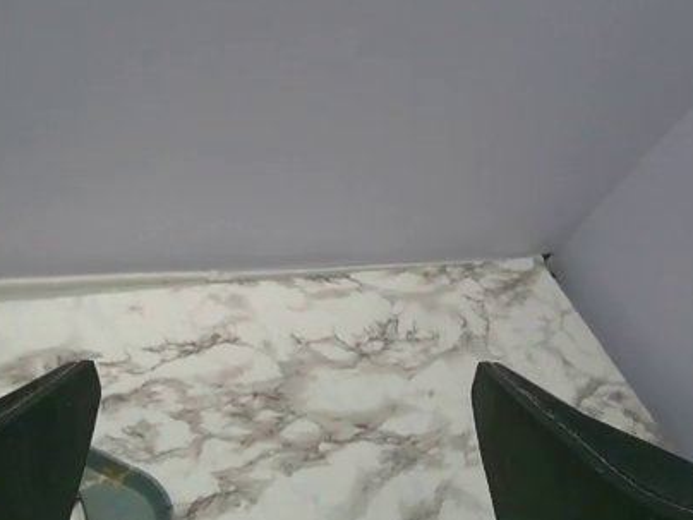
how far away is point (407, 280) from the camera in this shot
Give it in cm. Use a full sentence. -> Along the camera's viewing axis, point (407, 280) is 87.3 cm out.
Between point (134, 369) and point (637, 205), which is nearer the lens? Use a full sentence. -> Between point (134, 369) and point (637, 205), the nearer to the camera turns out to be point (134, 369).
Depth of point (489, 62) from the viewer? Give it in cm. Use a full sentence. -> In camera coordinates, point (489, 62) has a depth of 67.5 cm.
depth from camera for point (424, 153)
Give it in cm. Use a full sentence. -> Measured from the camera, point (424, 153) is 74.6 cm away.
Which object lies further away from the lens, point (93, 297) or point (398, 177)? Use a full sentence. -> Between point (93, 297) and point (398, 177), the more distant from the lens is point (398, 177).
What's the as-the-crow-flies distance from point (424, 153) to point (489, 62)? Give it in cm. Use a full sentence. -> Point (489, 62) lies at a distance from point (424, 153) of about 11.9 cm.
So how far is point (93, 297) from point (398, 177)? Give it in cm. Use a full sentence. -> The distance from point (93, 297) to point (398, 177) is 35.2 cm.
